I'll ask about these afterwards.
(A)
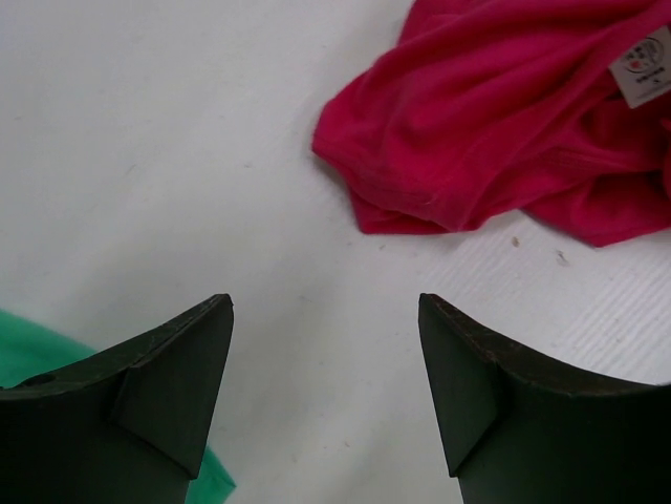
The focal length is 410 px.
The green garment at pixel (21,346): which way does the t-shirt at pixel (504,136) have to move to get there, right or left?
left
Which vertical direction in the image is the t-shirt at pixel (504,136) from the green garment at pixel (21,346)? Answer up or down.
up
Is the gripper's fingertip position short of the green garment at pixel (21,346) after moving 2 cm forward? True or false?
true
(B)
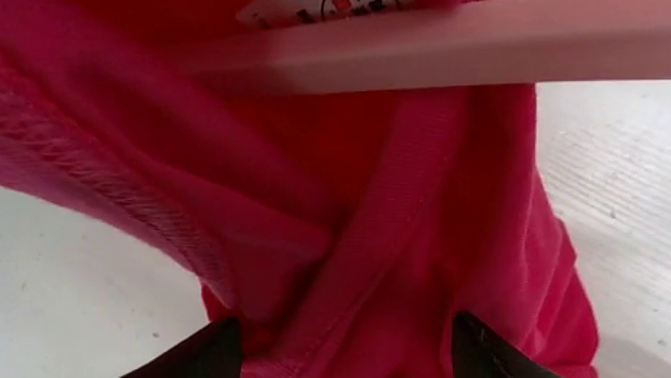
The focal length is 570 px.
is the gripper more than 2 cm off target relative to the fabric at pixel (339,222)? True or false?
true
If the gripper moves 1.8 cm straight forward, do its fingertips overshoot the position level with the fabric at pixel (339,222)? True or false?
true
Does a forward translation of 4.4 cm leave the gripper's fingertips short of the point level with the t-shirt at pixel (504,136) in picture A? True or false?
true
